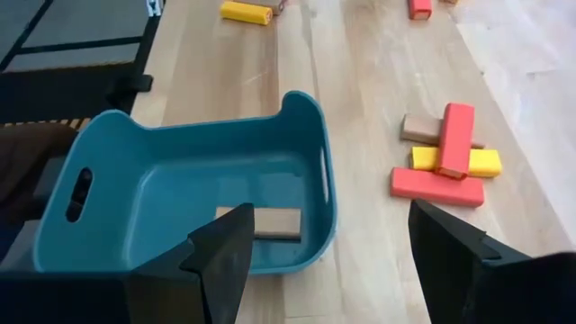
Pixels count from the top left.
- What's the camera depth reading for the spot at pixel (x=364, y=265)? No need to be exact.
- Close to 9 inches.
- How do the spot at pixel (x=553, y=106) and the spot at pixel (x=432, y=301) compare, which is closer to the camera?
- I'd say the spot at pixel (x=432, y=301).
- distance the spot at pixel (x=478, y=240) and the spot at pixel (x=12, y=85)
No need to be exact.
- approx 96 inches
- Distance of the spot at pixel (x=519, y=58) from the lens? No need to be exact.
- 13 inches.
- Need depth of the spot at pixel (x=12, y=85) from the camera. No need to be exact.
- 68 inches, roughly.
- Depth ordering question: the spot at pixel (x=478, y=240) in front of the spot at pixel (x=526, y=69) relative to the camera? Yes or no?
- Yes
